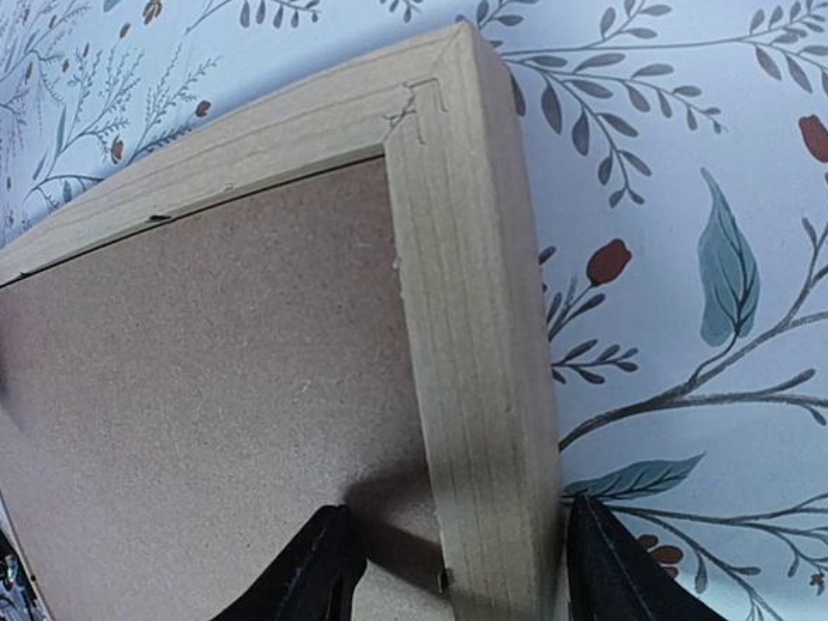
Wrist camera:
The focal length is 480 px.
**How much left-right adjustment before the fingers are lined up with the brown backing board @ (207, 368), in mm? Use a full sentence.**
The left/right gap between the gripper fingers and the brown backing board @ (207, 368) measures 64 mm left.

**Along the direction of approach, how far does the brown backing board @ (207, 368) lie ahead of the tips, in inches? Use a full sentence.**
The gripper's remaining advance to be level with the brown backing board @ (207, 368) is 1.1 in.

